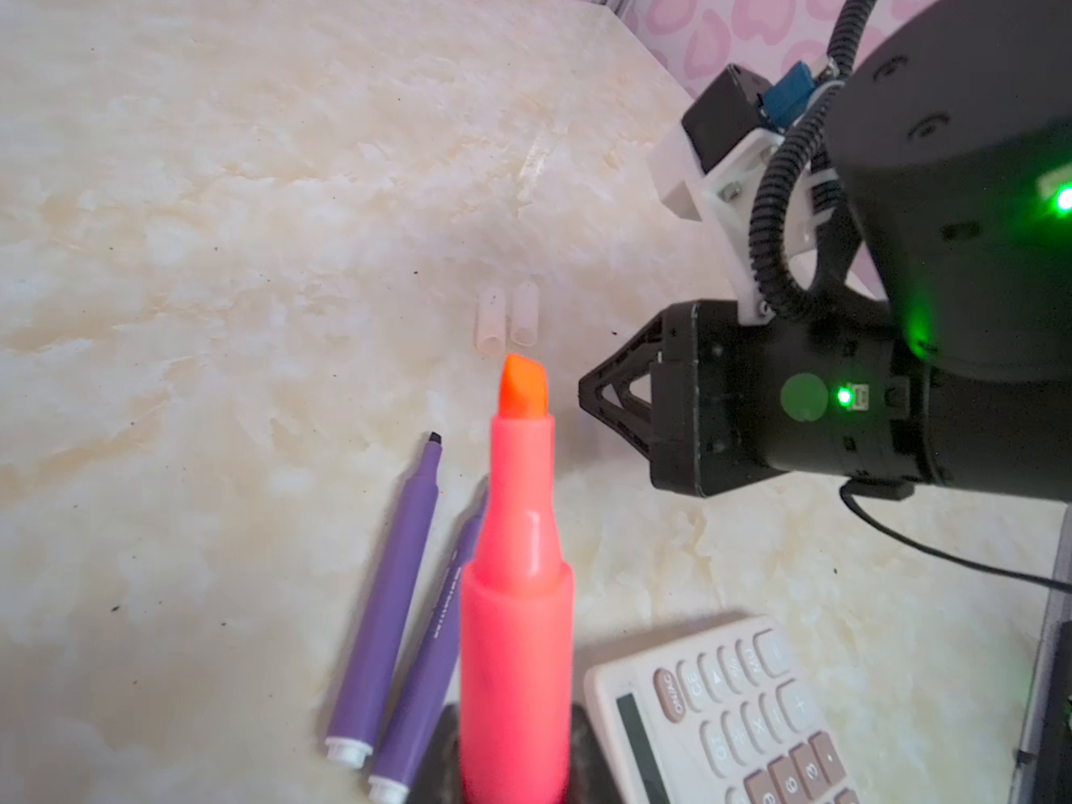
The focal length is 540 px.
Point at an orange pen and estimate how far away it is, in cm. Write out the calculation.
Position in the image: (516, 583)
Opposite edges: (461, 632), (572, 633)
Size in pixels = √((572 - 461)² + (633 - 632)²) = 111 px
Physical size ≈ 1.4 cm
Distance = focal length × physical size / size in pixels = 540 × 1.4 / 111 = 6.8 cm
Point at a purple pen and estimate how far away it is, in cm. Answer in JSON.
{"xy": [365, 684], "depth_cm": 18.0}
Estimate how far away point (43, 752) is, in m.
0.150
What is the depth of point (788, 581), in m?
0.304
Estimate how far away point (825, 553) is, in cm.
32.9
